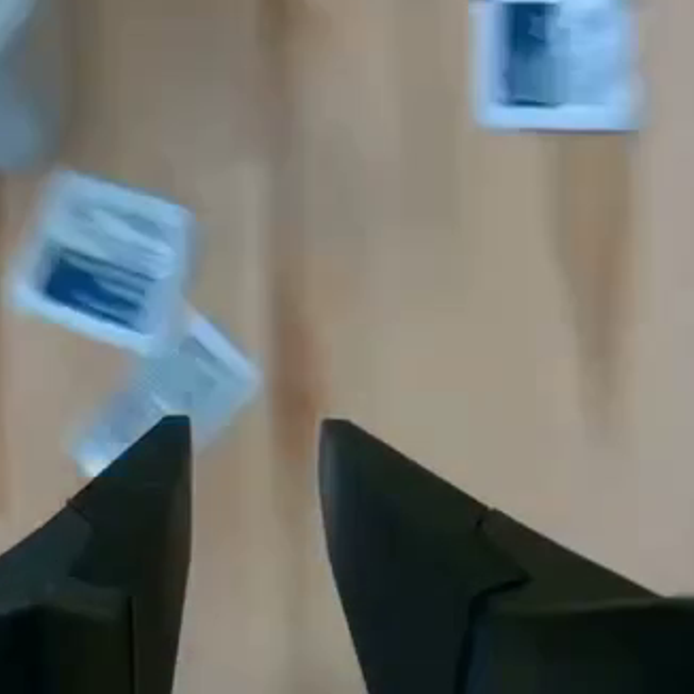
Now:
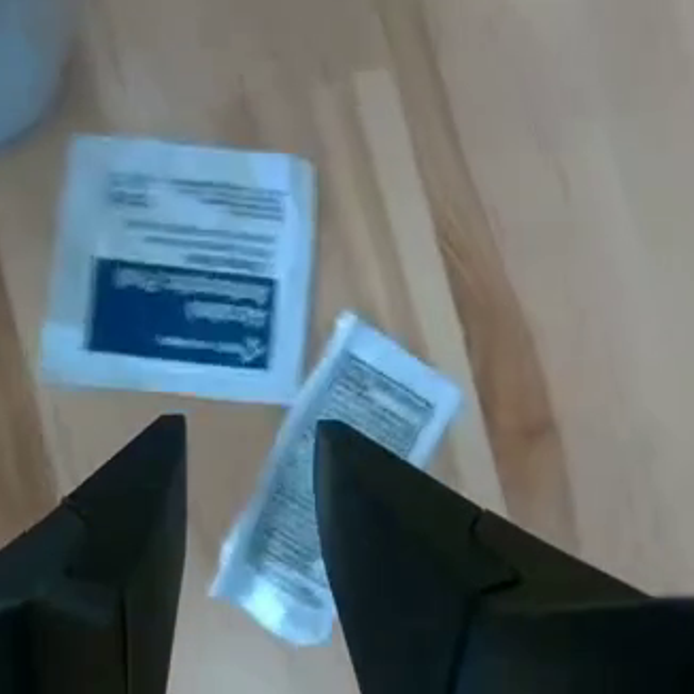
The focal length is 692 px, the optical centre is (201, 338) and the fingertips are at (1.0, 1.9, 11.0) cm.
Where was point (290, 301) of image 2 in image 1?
[163, 295]
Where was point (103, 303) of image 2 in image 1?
[55, 272]
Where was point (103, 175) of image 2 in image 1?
[70, 197]
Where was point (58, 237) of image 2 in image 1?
[37, 228]
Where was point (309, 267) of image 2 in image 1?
[181, 277]
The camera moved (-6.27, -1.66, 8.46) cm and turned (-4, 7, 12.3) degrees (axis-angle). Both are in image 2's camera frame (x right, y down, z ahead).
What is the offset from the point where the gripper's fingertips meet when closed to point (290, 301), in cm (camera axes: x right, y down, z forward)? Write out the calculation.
Match in image 1: (163, 295)
Lens distortion: small
Without the rotation = (163, 295) rotated by (4, -7, -12.3) degrees = (64, 264)
Disparity in x = 64 - 290 = -226 px
Pixels from centre = 64 - 201 = -137 px
Depth = (focal length · move right - pixels from centre · move ahead) / disparity = (692 · (-6.27) - (-137) · 8.46) / (-226) = (-4338.84 - (-1159.02)) / (-226) = -3179.82 / (-226) = 14.1 cm
Right of the camera = (x - centre x) · depth / focal length = (290 - 201) · 14.1 / 692 = 1.8 cm
Down from the camera = (y - centre y) · depth / focal length = (301 - 338) · 14.1 / 692 = -0.8 cm
Offset = (right, down, depth) - fingertips = (1.8, -0.8, 14.1) - (1.0, 1.9, 11.0) = (0.8, -2.7, 3.1) cm
Between the fingers? no
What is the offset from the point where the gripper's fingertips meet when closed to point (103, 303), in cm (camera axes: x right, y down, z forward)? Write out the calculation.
Match in image 1: (55, 272)
Lens distortion: small
Without the rotation = (55, 272) rotated by (4, -7, -12.3) degrees = (-54, 263)
Disparity in x = -54 - 103 = -157 px
Pixels from centre = -54 - 201 = -255 px
Depth = (focal length · move right - pixels from centre · move ahead) / disparity = (692 · (-6.27) - (-255) · 8.46) / (-157) = (-4338.84 - (-2157.3)) / (-157) = -2181.54 / (-157) = 13.9 cm
Right of the camera = (x - centre x) · depth / focal length = (103 - 201) · 13.9 / 692 = -2.0 cm
Down from the camera = (y - centre y) · depth / focal length = (303 - 338) · 13.9 / 692 = -0.7 cm
Offset = (right, down, depth) - fingertips = (-2.0, -0.7, 13.9) - (1.0, 1.9, 11.0) = (-3.0, -2.6, 2.9) cm
Between the fingers? no
